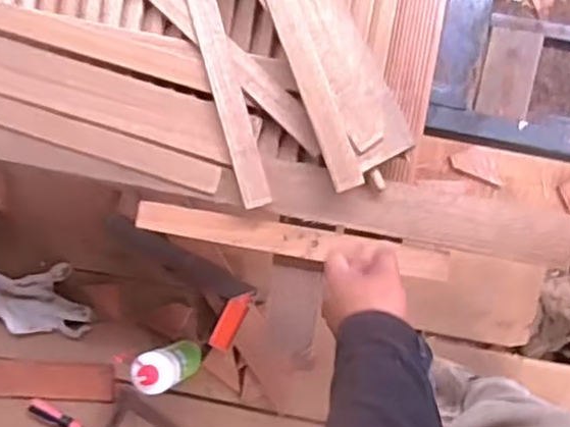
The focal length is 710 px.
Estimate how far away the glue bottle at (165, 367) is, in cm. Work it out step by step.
Endpoints: (129, 379), (202, 356)
Physical span ≈ 12.8 cm
Apparent span = √((202 - 129)² + (379 - 356)²) = 77 px
Depth = focal length · physical span / apparent span = 710 · 12.8 / 77 = 118.0 cm
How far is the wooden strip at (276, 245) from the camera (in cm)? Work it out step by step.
Endpoints: (136, 213), (449, 268)
Physical span ≈ 36.2 cm
Apparent span = √((449 - 136)² + (268 - 213)²) = 318 px
Depth = focal length · physical span / apparent span = 710 · 36.2 / 318 = 80.8 cm
